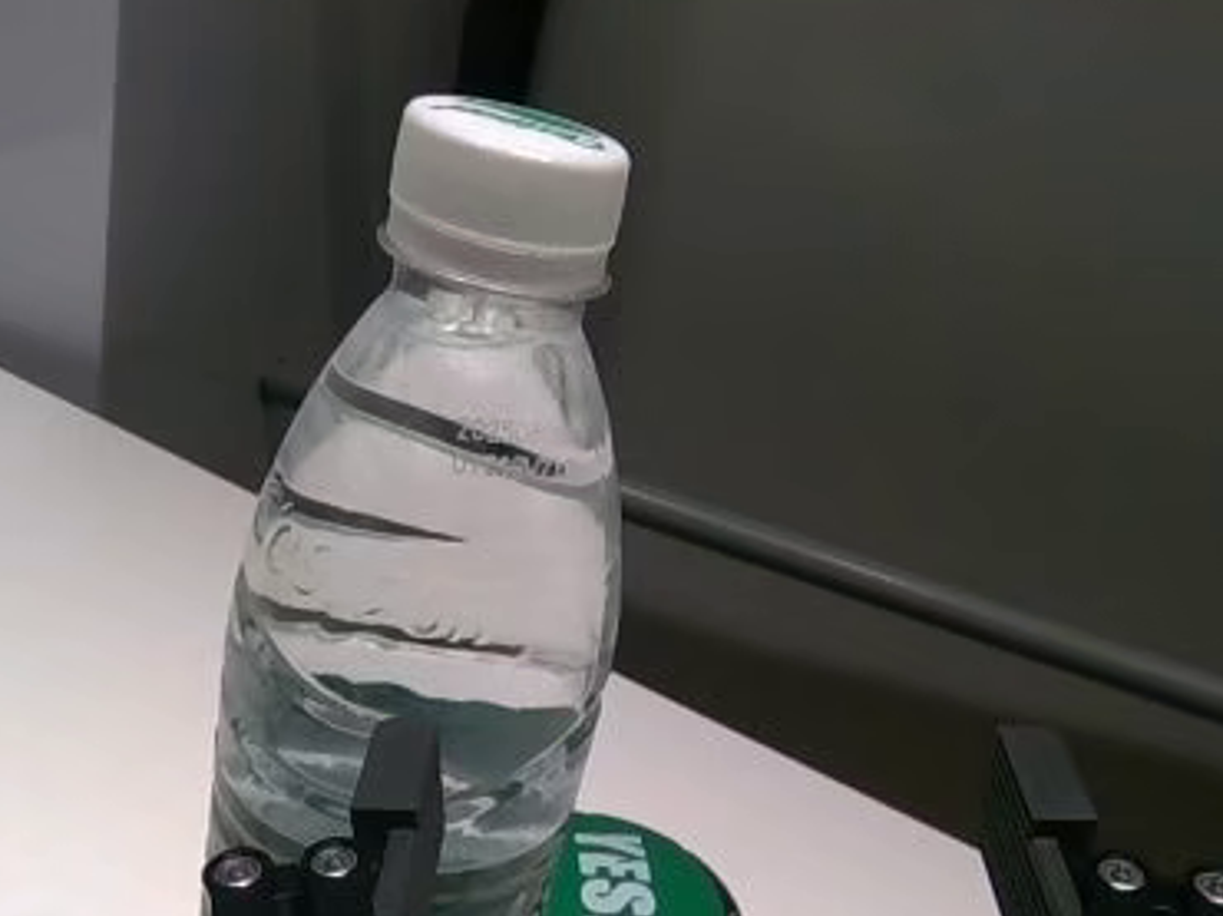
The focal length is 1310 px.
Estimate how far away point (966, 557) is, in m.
0.932
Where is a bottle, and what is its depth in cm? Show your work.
Position in the image: (434, 553)
Edges: (254, 526), (612, 619)
Span in pixels = sqrt((612 - 254)^2 + (619 - 526)^2) = 370 px
Actual span: about 5.3 cm
Depth = focal length * actual span / span in pixels = 1310 * 5.3 / 370 = 18.8 cm
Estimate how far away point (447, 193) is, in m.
0.160
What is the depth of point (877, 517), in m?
0.942
